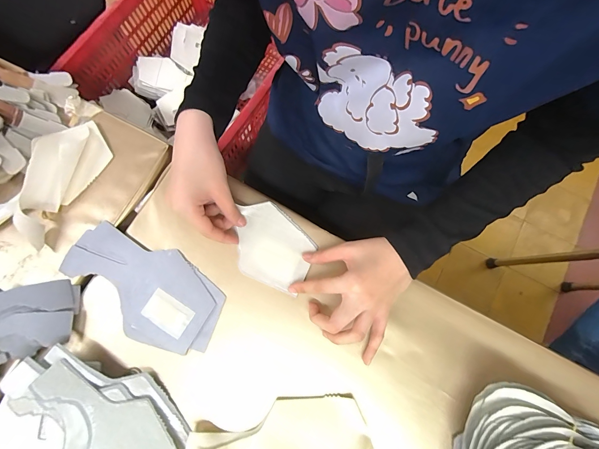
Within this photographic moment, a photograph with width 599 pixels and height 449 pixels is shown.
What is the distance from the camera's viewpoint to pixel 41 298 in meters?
0.327

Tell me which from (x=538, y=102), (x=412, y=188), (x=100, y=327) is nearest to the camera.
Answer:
(x=538, y=102)

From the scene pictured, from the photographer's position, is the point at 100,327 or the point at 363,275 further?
the point at 100,327

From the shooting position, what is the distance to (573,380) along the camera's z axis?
1.094ft

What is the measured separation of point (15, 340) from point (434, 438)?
456 millimetres

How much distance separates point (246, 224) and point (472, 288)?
0.973m

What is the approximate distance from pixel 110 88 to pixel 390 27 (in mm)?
777

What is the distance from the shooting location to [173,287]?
35.0 cm

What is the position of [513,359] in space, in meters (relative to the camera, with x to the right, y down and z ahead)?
(0.248, 0.156, 0.341)

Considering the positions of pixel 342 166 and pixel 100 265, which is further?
pixel 342 166

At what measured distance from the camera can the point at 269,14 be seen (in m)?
0.277

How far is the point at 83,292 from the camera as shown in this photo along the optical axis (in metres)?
0.357

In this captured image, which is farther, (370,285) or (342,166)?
(342,166)

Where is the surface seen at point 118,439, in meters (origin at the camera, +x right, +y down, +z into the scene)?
(-0.181, 0.216, 0.293)

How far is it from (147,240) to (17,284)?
0.519 ft

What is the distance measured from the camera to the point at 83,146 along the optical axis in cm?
37.7

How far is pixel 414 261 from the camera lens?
0.339m

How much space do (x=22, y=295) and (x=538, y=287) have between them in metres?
1.339

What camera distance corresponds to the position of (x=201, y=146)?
30.9 centimetres

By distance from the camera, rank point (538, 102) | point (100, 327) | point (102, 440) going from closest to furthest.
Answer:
point (538, 102) < point (102, 440) < point (100, 327)

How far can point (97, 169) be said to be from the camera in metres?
0.389

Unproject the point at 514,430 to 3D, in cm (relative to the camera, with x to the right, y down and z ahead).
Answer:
(20.9, 20.1, 28.6)

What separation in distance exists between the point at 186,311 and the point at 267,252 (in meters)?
0.115
